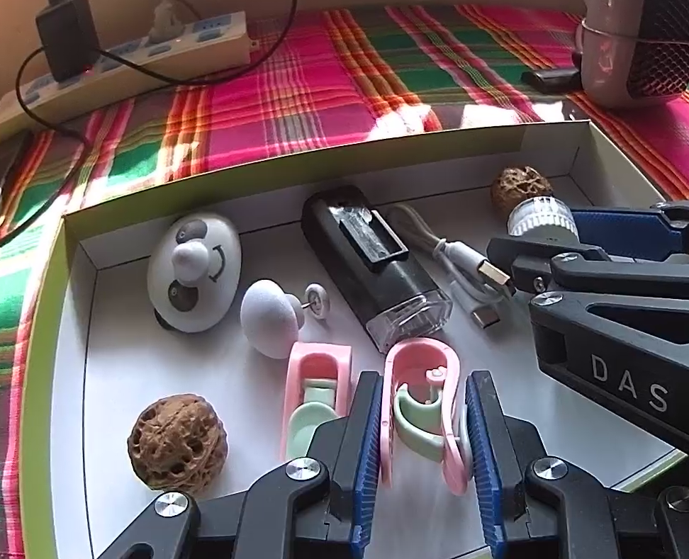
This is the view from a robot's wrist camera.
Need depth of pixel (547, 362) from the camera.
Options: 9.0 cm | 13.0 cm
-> 9.0 cm
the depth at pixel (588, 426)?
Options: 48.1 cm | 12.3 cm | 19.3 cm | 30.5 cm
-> 12.3 cm
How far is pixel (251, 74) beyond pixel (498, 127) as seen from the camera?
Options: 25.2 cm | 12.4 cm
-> 12.4 cm
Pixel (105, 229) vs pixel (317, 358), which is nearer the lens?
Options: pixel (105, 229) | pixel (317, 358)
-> pixel (317, 358)
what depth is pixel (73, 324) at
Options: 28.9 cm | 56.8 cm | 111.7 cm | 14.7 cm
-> 14.7 cm
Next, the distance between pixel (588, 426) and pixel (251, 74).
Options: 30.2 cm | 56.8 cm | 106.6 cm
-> 30.2 cm
